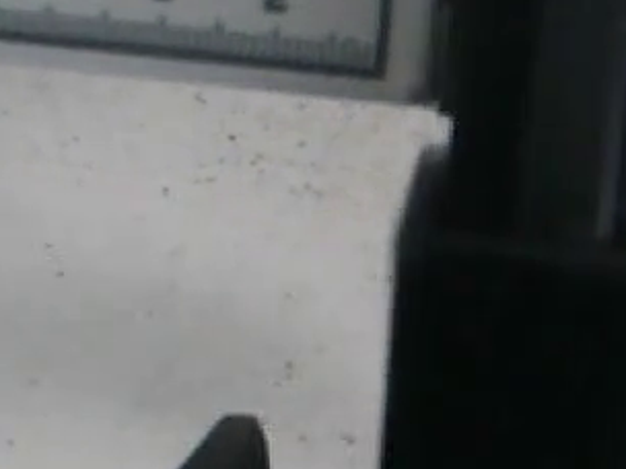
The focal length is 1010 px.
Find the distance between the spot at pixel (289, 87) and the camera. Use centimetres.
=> Around 8.8 cm.
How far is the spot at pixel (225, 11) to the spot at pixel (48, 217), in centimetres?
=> Around 6.1 cm.
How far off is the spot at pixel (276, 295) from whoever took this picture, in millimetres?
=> Around 136 mm.
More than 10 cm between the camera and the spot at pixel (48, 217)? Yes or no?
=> Yes.
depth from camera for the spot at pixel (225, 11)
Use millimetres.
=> Around 87 mm.
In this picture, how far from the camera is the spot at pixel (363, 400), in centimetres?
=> Around 13.9 cm.
